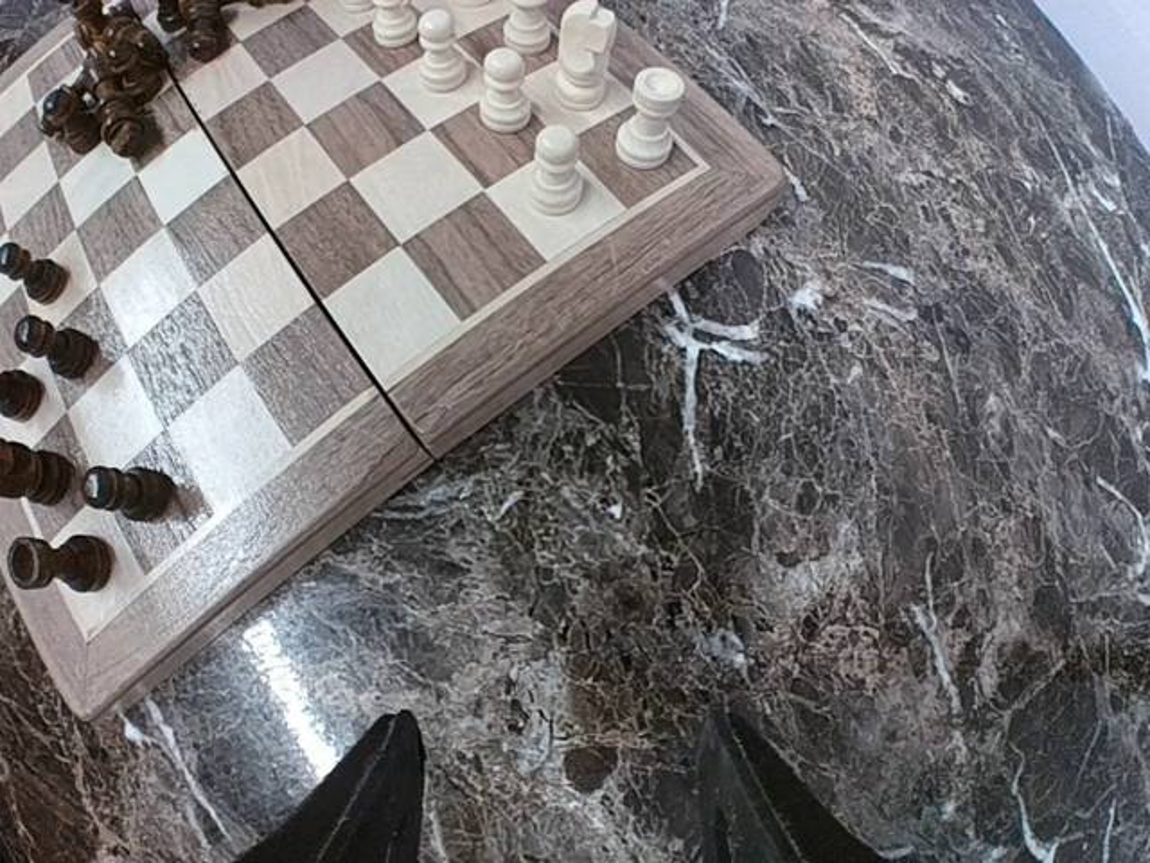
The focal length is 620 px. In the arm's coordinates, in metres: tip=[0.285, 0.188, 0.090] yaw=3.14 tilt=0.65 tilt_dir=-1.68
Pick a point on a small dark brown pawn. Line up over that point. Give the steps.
Small dark brown pawn: at (38, 475)
Where the gripper would land: (539, 665)
Error right in the image ~ -0.149 m
Error up in the image ~ 0.048 m
Image right, in the arm's axes = (cos(yaw), sin(yaw)) = (cos(3.14), sin(3.14)) = (-1.000, 0.002)
Image up, in the arm's axes = (-sin(yaw), cos(yaw)) = (-0.002, -1.000)
Move = error right * image right + error up * image up = -0.149 * (-1.000, 0.002) + 0.048 * (-0.002, -1.000) = (0.149, -0.048) m
New position = tip + move = (0.285, 0.188) + (0.149, -0.048) = (0.434, 0.140) m
Distance to move = sqrt(0.149**2 + (-0.048)**2) = 0.157 m
Lined up before the move (within 0.02 m)? 0.157 >= 0.02, so no
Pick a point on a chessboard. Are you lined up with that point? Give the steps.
Chessboard: at (326, 283)
Where the gripper would land: (539, 665)
Error right in the image ~ -0.062 m
Error up in the image ~ 0.107 m
Image right, in the arm's axes = (cos(yaw), sin(yaw)) = (cos(3.14), sin(3.14)) = (-1.000, 0.002)
Image up, in the arm's axes = (-sin(yaw), cos(yaw)) = (-0.002, -1.000)
Move = error right * image right + error up * image up = -0.062 * (-1.000, 0.002) + 0.107 * (-0.002, -1.000) = (0.062, -0.107) m
New position = tip + move = (0.285, 0.188) + (0.062, -0.107) = (0.347, 0.081) m
Distance to move = sqrt(0.062**2 + (-0.107)**2) = 0.124 m
Lined up (within 0.02 m)? 0.124 >= 0.02, so no
